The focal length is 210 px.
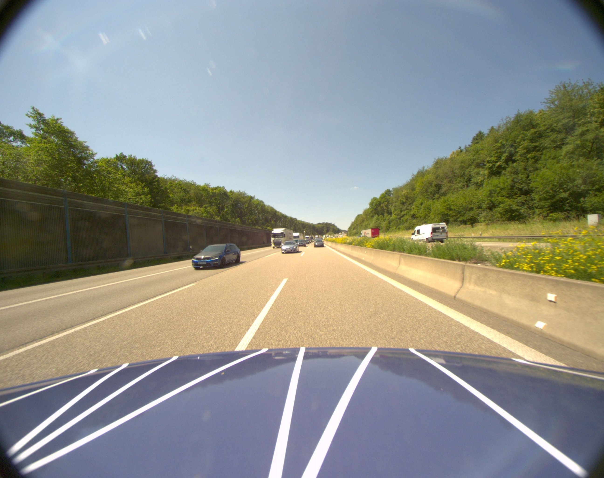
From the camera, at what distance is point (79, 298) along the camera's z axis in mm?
7038

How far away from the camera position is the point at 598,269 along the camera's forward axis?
3026 millimetres

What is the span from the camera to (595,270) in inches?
120

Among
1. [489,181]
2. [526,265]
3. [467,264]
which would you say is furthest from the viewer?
[489,181]

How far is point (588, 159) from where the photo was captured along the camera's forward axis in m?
26.4

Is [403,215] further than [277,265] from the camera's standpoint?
Yes

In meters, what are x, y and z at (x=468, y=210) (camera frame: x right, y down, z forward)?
(33.15, -6.23, 42.66)

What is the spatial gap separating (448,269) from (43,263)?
60.4 ft

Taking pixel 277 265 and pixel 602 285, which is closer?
pixel 602 285

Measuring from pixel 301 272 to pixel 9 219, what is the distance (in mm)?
14110

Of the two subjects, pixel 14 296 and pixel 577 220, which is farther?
pixel 577 220

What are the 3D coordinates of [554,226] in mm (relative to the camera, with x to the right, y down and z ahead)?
(27951, -1663, 23570)

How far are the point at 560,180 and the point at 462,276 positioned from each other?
110ft

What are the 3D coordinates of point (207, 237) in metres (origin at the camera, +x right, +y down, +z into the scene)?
(-12.97, -0.45, 28.83)

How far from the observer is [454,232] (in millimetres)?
23518

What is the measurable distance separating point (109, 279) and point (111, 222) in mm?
6726

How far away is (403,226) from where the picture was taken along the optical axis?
67.5 metres

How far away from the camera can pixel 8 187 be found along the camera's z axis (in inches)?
400

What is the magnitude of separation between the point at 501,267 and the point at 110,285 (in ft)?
44.9

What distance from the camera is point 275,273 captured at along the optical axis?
10.5 meters

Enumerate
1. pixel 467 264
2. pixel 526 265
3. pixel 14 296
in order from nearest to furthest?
pixel 526 265
pixel 467 264
pixel 14 296

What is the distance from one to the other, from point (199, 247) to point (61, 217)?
14.6 m

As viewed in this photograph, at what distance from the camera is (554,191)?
88.5 ft
